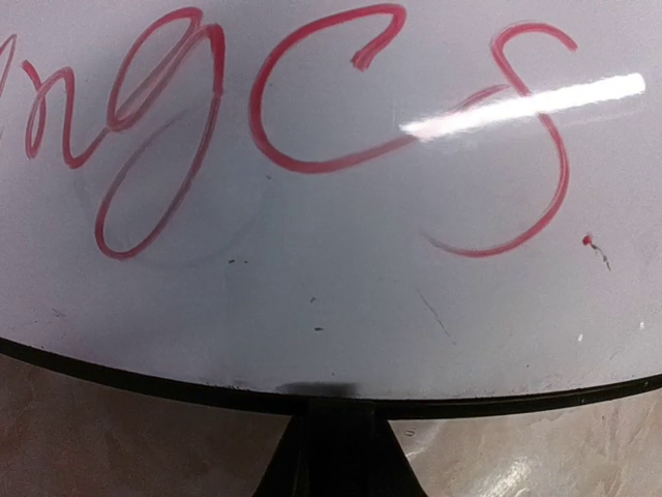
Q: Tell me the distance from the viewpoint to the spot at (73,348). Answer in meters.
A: It's roughly 0.082 m from the lens.
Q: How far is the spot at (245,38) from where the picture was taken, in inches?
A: I'd say 3.2 in.
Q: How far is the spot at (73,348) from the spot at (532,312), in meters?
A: 0.123 m
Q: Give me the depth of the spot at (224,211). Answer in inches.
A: I'd estimate 3.2 in.
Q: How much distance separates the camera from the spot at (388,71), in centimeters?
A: I'd estimate 8.0 cm.
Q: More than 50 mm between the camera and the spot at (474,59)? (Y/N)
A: Y
